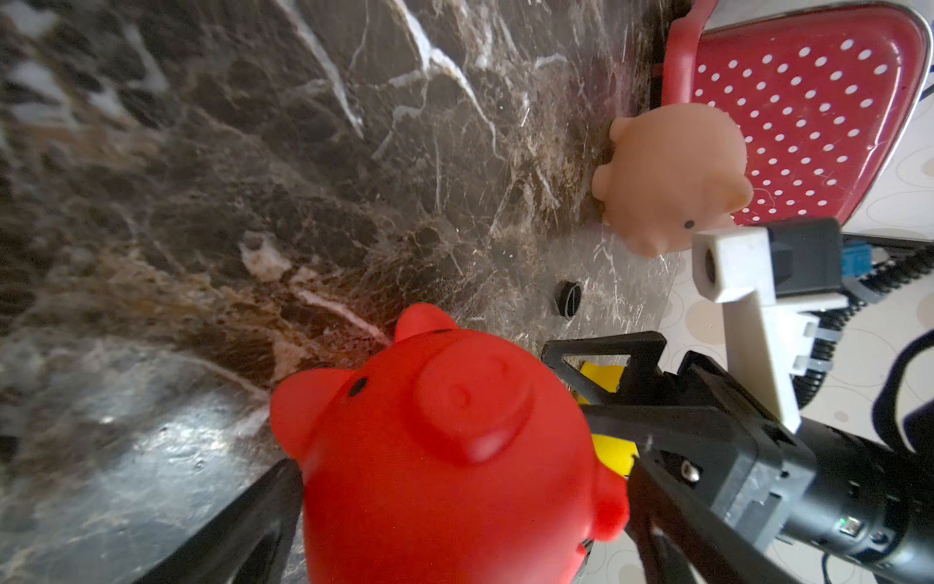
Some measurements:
**Which side edge of the frame is the pale pink piggy bank at <673, 185> closest to: left or right?**
Right.

**A curtain drawn across the picture starting from the left side would cover which first, the red plastic piggy bank at <458, 483> or the pale pink piggy bank at <673, 185>?**
The red plastic piggy bank.

**A caption banner slides in from one edge of the photo. From which edge, top or bottom, must it come to cover the pale pink piggy bank at <673, 185> before the red plastic piggy bank at <458, 483>?**
Top.

